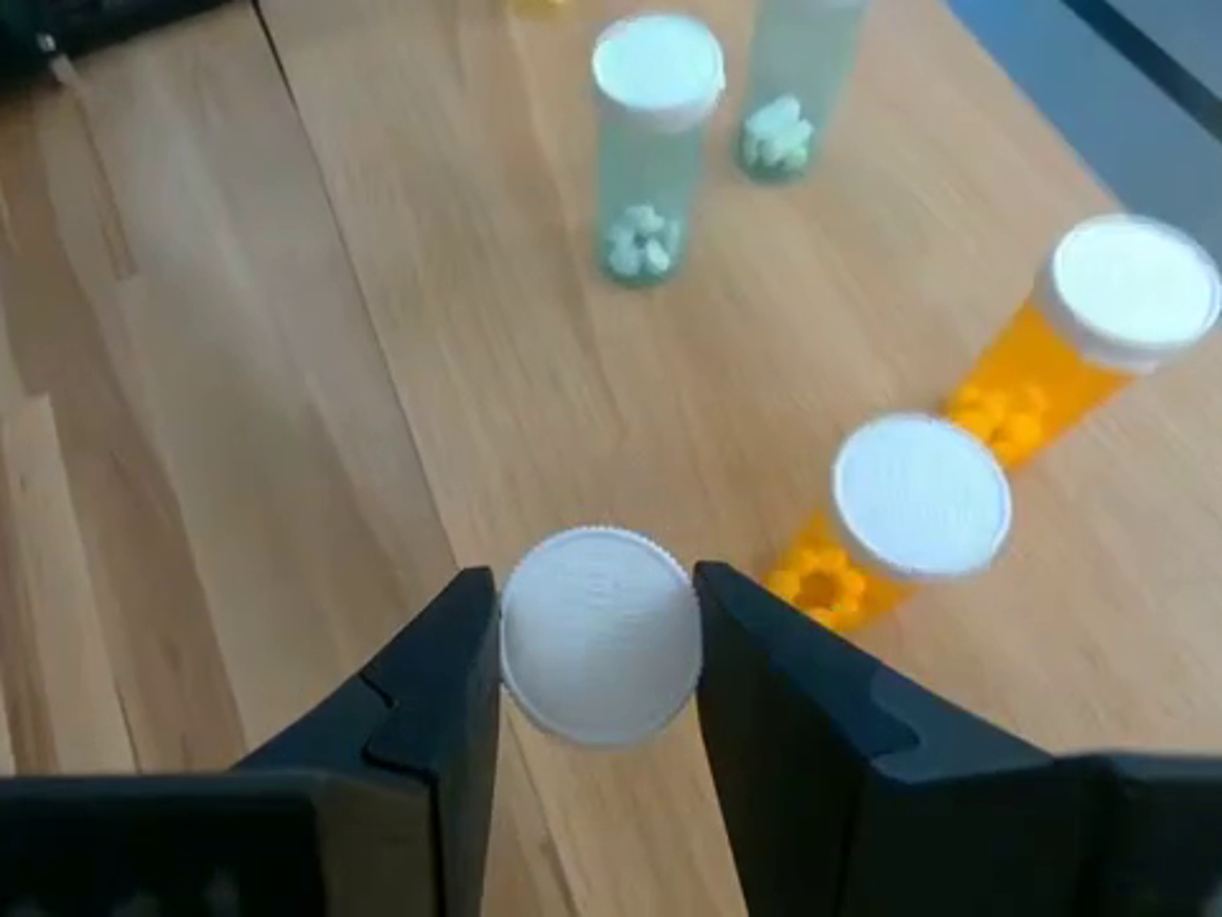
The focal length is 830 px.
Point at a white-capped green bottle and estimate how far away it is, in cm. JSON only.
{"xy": [660, 59], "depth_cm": 16.3}
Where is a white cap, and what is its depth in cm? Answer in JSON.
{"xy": [596, 607], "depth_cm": 10.0}
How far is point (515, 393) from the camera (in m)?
0.205
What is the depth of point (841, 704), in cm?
6.8
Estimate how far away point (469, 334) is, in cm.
21.3
